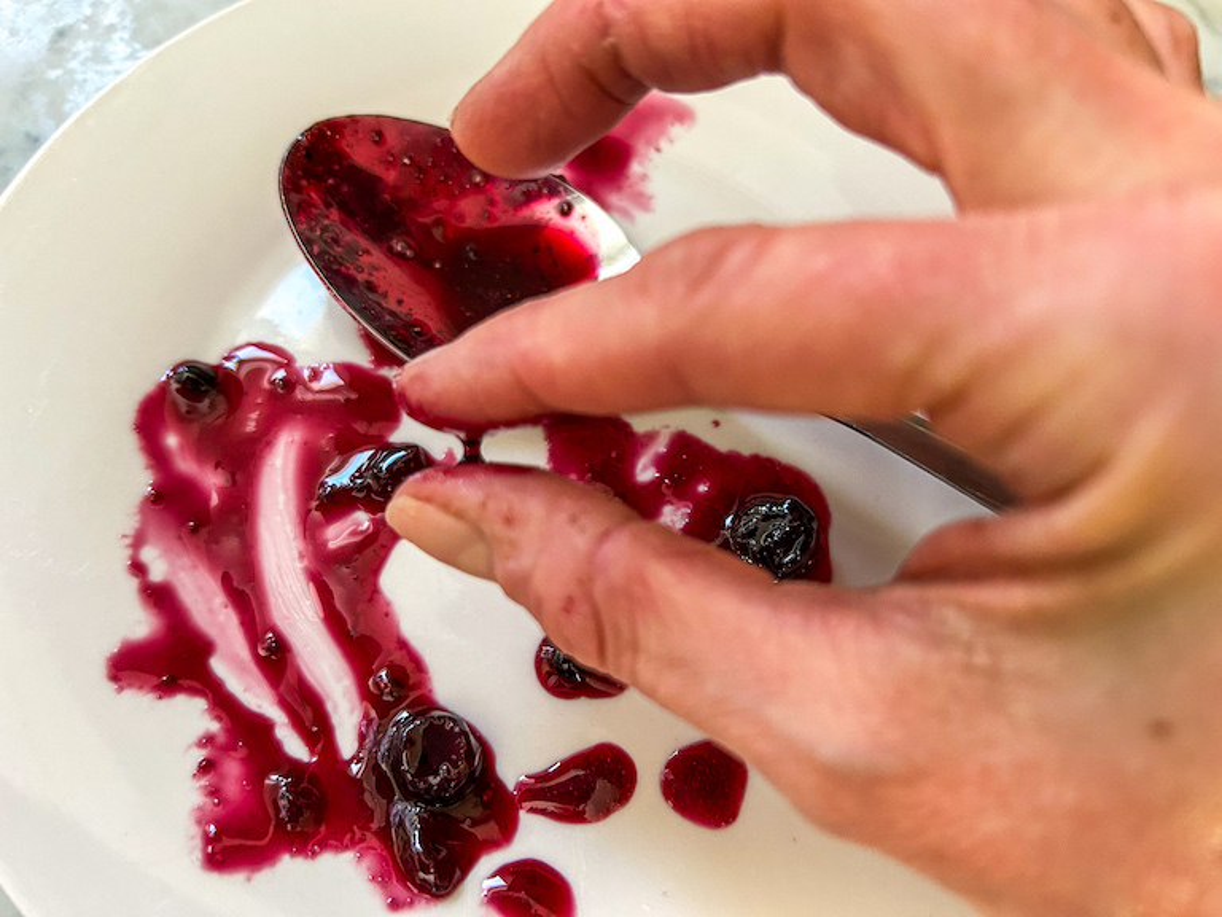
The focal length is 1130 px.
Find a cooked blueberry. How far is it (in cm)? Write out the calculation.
Position in the image: (371, 475)
Endpoints: (319, 494), (427, 454)
Apparent size = √((427 − 319)² + (494 − 454)²) = 115 px
Actual size ≈ 1.7 cm
Distance = focal length × actual size / apparent size = 1130 × 1.7 / 115 = 16.7 cm
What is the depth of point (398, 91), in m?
0.181
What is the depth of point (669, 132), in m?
0.185
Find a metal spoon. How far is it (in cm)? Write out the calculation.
Position in the image: (478, 249)
Endpoints: (280, 172), (1012, 497)
Apparent size = √((1012 − 280)² + (497 − 172)²) = 801 px
Actual size ≈ 12.6 cm
Distance = focal length × actual size / apparent size = 1130 × 12.6 / 801 = 17.8 cm
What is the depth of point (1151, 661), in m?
0.106
